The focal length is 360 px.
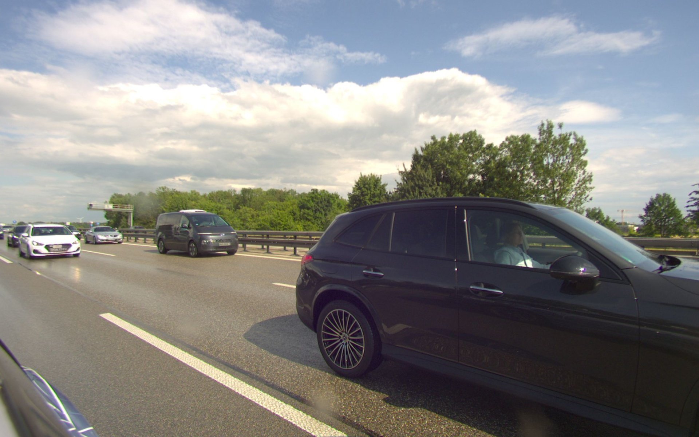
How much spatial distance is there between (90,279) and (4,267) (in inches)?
255

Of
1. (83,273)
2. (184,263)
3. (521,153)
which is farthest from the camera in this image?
(521,153)

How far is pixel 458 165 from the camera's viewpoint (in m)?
38.7

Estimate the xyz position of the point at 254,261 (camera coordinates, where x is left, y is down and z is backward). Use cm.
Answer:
(335, 161, -1354)

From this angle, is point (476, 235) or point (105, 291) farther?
point (105, 291)

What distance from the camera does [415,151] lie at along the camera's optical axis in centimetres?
4453

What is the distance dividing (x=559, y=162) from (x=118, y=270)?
33446 millimetres

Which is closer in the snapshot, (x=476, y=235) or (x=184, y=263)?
(x=476, y=235)

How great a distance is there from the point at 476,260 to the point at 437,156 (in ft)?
133

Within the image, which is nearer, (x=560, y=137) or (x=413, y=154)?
(x=560, y=137)

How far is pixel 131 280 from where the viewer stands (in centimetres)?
943

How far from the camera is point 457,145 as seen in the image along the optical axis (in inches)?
1653

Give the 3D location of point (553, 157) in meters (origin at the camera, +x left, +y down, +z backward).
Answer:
(-18.52, -5.10, -32.08)

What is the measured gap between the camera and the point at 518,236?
262cm

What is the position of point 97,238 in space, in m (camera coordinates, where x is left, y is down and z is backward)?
(17.73, 1.49, -26.10)

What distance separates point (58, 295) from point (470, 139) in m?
38.7

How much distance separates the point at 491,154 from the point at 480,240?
37226 millimetres

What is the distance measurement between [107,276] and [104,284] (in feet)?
5.31

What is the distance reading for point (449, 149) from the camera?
4049 centimetres

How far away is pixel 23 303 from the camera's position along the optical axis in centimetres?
693

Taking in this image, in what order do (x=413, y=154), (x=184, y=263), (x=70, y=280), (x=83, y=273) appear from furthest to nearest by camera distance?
(x=413, y=154) → (x=184, y=263) → (x=83, y=273) → (x=70, y=280)

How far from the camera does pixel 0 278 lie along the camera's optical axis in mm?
10352

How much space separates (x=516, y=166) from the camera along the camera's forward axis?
39883 mm
